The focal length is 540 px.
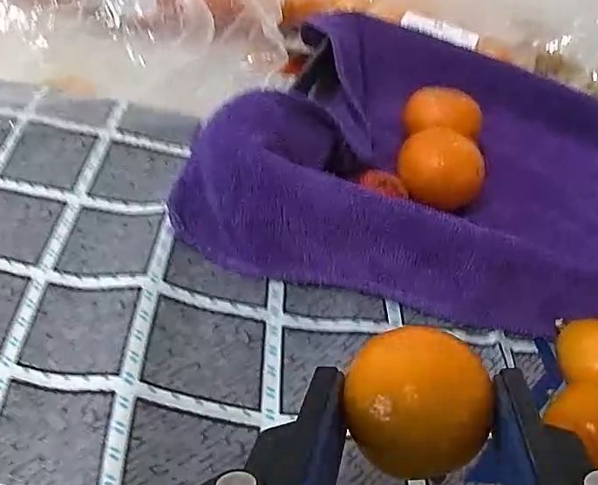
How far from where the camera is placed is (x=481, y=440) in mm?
101

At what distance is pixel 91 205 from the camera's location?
7.84 inches

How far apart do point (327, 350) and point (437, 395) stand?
0.08 m

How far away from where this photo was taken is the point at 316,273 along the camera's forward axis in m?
0.19

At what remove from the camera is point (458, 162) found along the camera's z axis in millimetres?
220

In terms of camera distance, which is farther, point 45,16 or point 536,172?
point 536,172

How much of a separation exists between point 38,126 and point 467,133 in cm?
20.7

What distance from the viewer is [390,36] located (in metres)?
0.32

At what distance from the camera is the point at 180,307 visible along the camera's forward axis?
6.78 inches

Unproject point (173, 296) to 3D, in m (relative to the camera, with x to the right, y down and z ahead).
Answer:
(-0.042, 0.018, 0.175)

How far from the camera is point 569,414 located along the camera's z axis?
0.468 feet

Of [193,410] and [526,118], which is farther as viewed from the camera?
[526,118]

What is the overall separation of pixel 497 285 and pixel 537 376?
3.8 cm

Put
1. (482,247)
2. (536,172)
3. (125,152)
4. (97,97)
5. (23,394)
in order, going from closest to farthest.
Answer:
(23,394)
(482,247)
(125,152)
(97,97)
(536,172)

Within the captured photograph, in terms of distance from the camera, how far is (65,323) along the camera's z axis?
0.16 m

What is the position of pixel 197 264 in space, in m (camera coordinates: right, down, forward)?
(-0.036, 0.008, 0.188)

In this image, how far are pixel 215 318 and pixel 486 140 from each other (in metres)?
0.20

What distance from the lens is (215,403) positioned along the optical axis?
150 mm

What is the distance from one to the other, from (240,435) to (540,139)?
0.27 metres

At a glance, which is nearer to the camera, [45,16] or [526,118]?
[45,16]

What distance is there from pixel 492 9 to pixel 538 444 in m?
0.39

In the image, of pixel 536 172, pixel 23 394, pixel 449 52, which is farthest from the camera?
pixel 449 52

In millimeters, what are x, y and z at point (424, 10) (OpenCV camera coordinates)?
(87, -173, 365)
